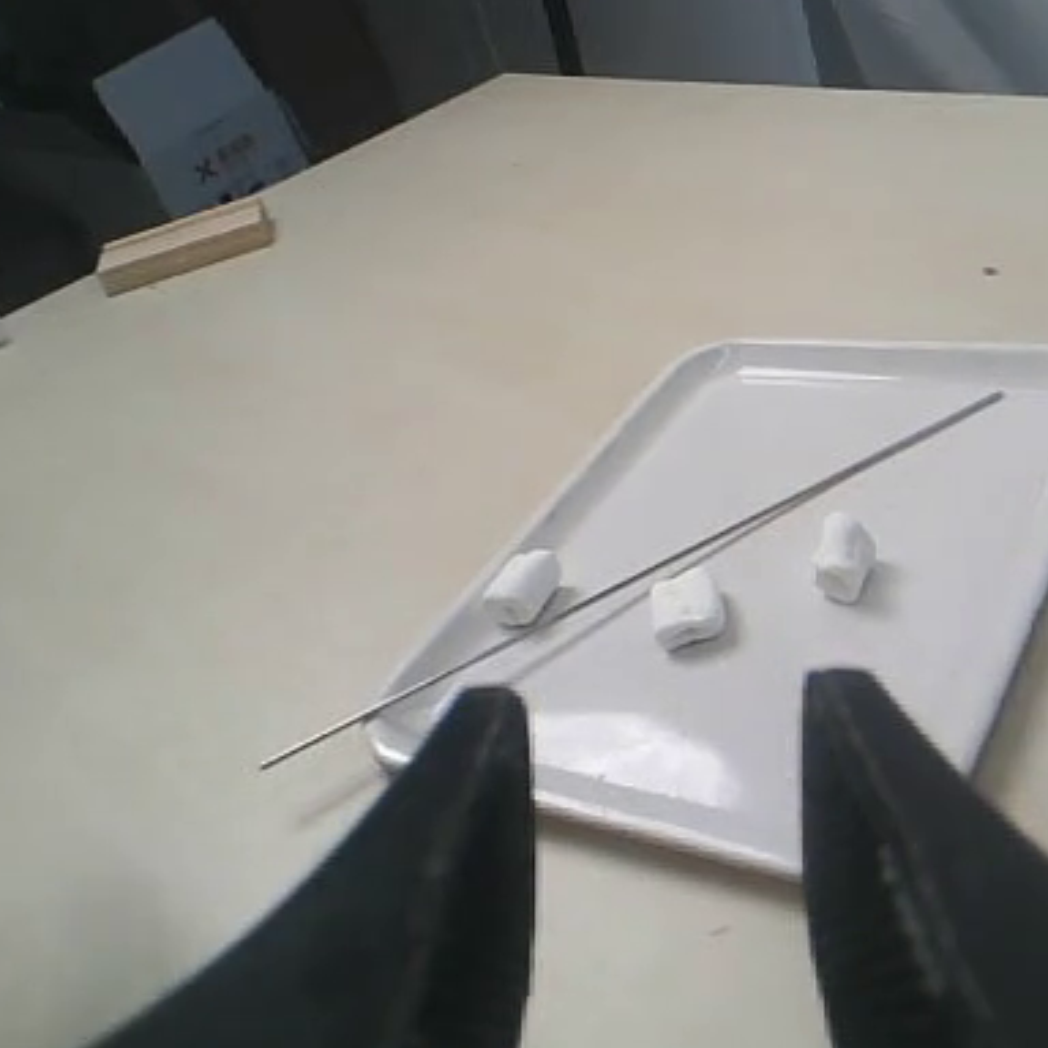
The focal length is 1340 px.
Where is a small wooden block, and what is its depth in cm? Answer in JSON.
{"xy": [238, 227], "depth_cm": 88.5}
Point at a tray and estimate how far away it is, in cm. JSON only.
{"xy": [659, 746], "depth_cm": 40.0}
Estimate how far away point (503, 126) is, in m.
0.983
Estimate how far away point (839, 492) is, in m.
0.486
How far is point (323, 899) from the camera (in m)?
0.083
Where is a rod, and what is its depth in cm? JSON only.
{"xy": [768, 514], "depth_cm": 48.6}
